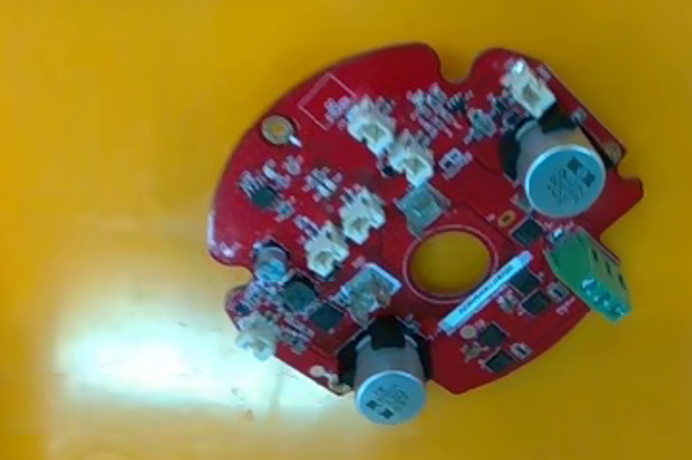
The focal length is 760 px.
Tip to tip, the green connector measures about 2.1 cm.
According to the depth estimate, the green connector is 16.2 cm from the camera.
